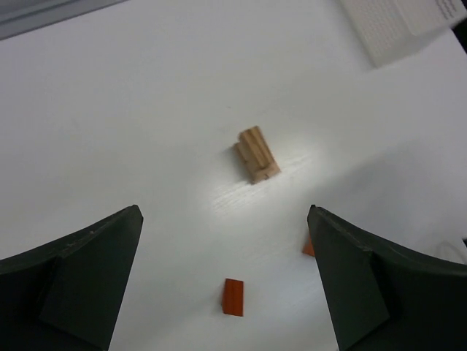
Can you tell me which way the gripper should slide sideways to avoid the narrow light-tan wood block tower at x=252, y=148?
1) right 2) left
2)

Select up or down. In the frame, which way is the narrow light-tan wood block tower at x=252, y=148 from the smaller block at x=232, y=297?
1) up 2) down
1)

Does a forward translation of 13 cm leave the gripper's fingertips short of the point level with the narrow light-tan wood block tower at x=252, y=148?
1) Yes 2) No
1)

